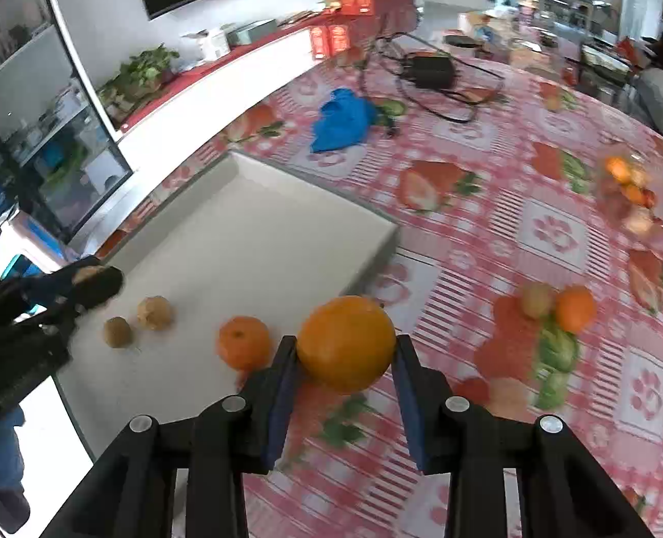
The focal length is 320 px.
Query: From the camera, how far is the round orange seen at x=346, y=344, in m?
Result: Roughly 0.101 meters
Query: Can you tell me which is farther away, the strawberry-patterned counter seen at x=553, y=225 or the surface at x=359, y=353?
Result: The strawberry-patterned counter seen at x=553, y=225
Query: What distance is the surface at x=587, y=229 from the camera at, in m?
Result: Roughly 0.237 meters
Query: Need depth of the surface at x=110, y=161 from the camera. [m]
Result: Roughly 1.187 meters
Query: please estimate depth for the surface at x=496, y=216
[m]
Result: Roughly 0.259 meters
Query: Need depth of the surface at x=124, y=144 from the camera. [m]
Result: Roughly 1.196 meters
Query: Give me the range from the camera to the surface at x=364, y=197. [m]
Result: Roughly 0.294 meters
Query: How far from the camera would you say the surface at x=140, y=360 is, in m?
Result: Roughly 0.220 meters
